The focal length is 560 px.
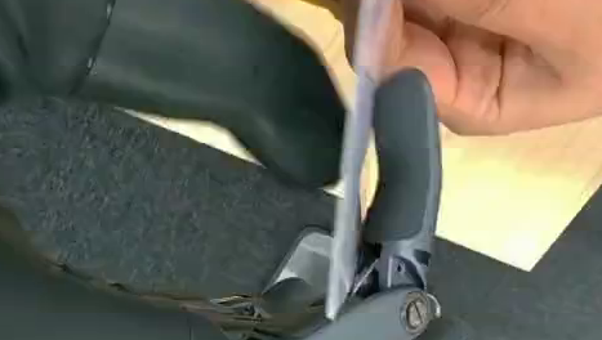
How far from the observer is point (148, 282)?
1408 mm

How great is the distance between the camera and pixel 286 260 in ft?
4.944

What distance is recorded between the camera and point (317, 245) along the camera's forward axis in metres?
1.504

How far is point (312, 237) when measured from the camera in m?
1.489
